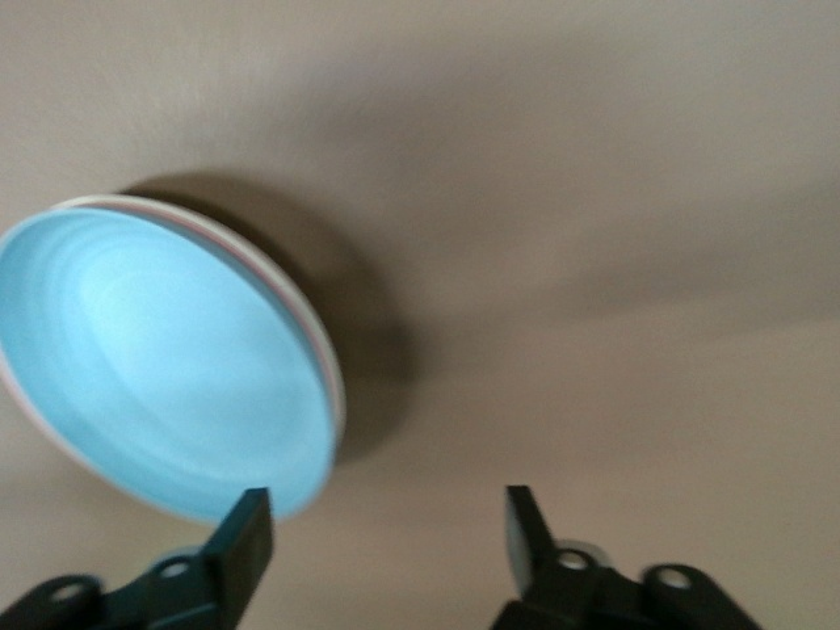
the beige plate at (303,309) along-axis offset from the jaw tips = 8.5 centimeters
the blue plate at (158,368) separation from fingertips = 18.7 centimeters
